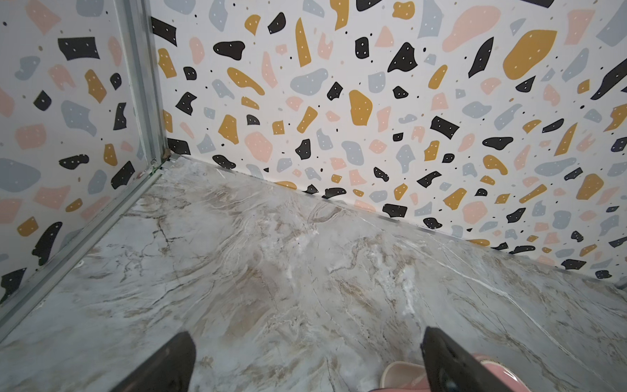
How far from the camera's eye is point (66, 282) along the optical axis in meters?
0.265

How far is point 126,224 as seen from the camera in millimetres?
341

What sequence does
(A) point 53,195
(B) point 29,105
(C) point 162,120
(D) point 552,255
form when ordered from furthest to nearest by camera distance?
(D) point 552,255
(C) point 162,120
(A) point 53,195
(B) point 29,105

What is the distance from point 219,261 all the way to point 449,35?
0.462 meters

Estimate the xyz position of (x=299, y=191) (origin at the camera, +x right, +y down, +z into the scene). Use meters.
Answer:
(-0.034, -0.008, 0.541)

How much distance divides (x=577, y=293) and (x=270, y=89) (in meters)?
0.784

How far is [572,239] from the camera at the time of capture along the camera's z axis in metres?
0.573

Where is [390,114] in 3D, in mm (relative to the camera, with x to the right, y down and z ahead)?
(139, -135, 439)

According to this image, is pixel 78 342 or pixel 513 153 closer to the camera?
pixel 78 342

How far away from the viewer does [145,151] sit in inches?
18.39

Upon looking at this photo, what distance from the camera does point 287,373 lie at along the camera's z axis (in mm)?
262

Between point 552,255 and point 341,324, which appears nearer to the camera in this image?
point 341,324

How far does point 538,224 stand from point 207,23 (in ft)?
2.532

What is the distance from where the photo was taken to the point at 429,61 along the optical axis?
390 mm

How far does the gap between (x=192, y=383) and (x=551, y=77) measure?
2.082 feet

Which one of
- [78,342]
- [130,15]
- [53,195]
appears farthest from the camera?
[130,15]

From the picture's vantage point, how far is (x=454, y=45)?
37.6 centimetres

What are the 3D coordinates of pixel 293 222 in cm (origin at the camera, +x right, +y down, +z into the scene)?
(-3.8, 4.8, 43.8)

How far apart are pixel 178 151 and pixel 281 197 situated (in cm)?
24.3

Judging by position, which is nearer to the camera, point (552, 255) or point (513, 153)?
point (513, 153)

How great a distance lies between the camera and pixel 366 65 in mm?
396

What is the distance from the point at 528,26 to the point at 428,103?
147 millimetres

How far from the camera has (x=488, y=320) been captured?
40.3cm
